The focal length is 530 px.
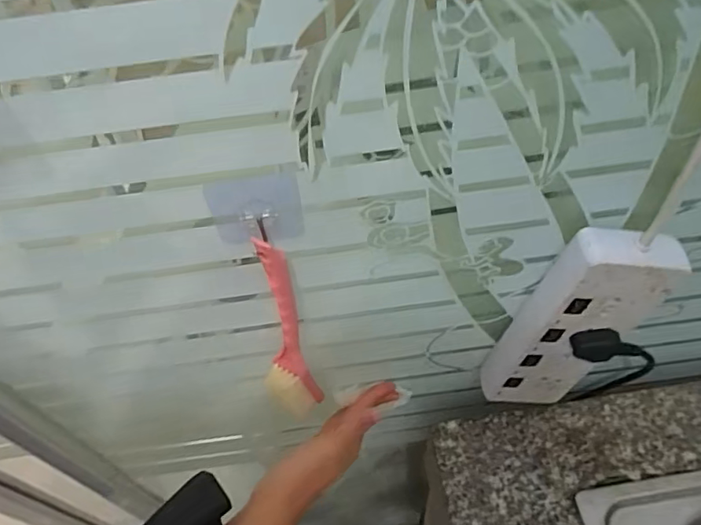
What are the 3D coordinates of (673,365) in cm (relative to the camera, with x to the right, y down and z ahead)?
(35.6, 11.4, 58.7)

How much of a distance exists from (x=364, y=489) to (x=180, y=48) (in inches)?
44.57

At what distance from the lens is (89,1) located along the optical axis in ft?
0.728

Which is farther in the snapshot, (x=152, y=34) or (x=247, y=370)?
(x=247, y=370)

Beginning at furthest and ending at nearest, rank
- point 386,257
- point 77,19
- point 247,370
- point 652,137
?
point 247,370 > point 386,257 > point 652,137 > point 77,19

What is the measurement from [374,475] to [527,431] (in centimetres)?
80.0

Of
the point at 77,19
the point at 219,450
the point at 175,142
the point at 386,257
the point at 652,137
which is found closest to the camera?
the point at 77,19

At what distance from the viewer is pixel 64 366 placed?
17.60 inches

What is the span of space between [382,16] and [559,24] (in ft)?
0.289

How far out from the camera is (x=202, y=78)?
0.841 ft

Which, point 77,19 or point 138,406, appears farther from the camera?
point 138,406

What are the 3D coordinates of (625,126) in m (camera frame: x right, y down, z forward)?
(0.161, -0.079, 0.311)

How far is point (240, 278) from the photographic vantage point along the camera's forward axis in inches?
15.01

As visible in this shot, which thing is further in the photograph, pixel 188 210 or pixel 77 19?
pixel 188 210

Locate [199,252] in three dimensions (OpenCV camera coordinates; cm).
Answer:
(-10.1, -0.7, 35.3)

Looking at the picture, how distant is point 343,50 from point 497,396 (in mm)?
369

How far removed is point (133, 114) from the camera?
10.50 inches

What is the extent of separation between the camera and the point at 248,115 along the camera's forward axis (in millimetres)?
276

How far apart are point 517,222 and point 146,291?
26.7 centimetres

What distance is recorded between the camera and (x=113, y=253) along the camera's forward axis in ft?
1.130

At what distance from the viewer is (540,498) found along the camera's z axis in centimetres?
48.1

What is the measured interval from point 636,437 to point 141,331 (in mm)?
461

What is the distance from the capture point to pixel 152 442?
1.984ft
